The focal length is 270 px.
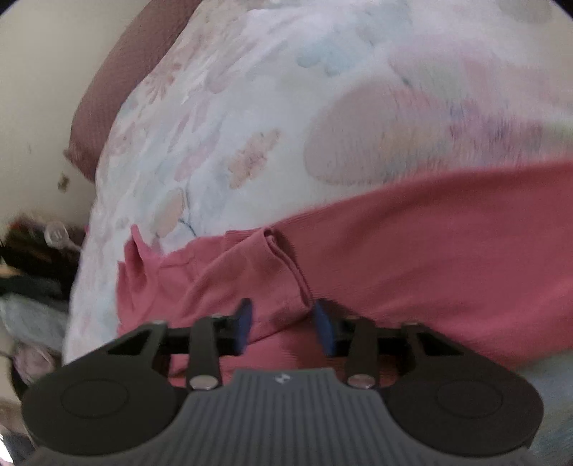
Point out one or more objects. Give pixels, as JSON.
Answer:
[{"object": "wall", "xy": [39, 108]}]

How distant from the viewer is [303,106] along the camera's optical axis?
0.218 metres

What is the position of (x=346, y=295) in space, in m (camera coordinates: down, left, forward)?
(0.027, -0.032, 0.132)

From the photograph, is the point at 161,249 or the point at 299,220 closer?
the point at 299,220

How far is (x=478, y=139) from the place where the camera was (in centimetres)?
10.7

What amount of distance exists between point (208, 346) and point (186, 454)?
3.9 centimetres

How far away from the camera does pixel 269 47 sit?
1.105ft

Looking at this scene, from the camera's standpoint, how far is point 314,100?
0.686 ft

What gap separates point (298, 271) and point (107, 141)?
1.755 meters

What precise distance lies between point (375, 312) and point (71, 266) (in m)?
2.695

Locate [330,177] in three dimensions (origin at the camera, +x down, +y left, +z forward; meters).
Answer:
(-0.042, -0.031, 0.171)

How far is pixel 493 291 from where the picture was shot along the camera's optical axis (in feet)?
0.280

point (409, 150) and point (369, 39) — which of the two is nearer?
point (409, 150)

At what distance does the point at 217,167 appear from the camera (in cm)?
29.2

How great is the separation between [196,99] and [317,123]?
45.7cm

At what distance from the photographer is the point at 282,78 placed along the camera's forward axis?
26.6cm

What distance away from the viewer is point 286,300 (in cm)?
13.8
